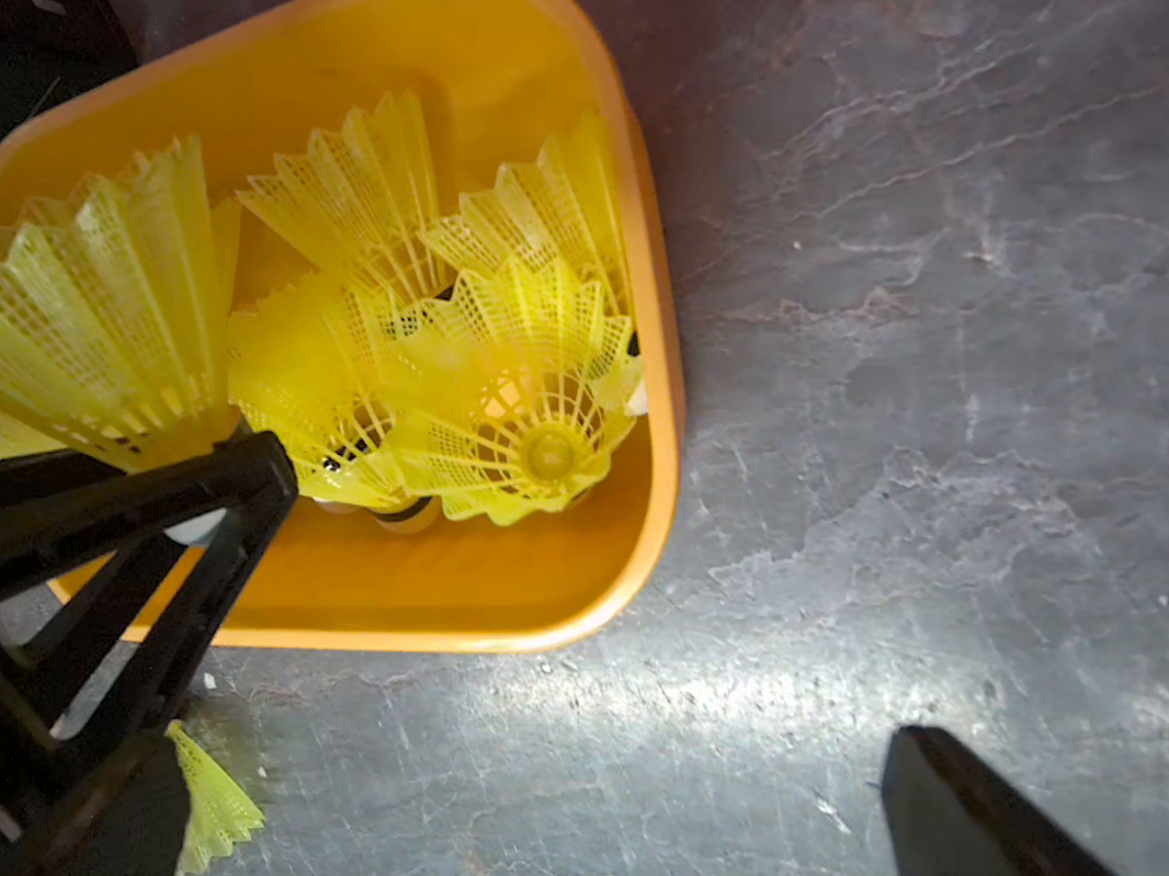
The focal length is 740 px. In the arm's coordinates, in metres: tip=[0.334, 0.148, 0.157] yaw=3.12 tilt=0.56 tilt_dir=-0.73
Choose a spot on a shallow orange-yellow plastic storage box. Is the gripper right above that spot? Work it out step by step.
Shallow orange-yellow plastic storage box: pixel (453, 22)
Going straight down, the gripper lands at: (740, 484)
Gap right in the image ≈ -0.070 m
Gap up in the image ≈ 0.122 m
Image right, in the arm's axes = (cos(yaw), sin(yaw)) = (cos(3.12), sin(3.12)) = (-1.000, 0.022)
Image up, in the arm's axes = (-sin(yaw), cos(yaw)) = (-0.022, -1.000)
Move = gap right · image right + gap up · image up = -0.070 · (-1.000, 0.022) + 0.122 · (-0.022, -1.000) = (0.067, -0.124) m
Goal = tip + move = (0.334, 0.148) + (0.067, -0.124) = (0.401, 0.024) m
Length of the move = √(0.067² + (-0.124)²) = 0.141 m
Lined up (within 0.02 m)? 0.141 ≥ 0.02, so no
